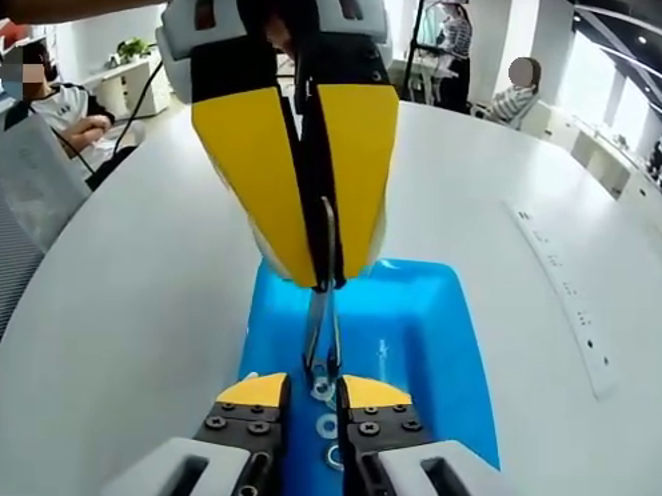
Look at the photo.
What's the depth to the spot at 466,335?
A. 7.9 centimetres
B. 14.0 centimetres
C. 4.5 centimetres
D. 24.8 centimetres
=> B
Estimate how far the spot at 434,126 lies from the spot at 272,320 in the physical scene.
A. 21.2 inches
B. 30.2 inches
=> A
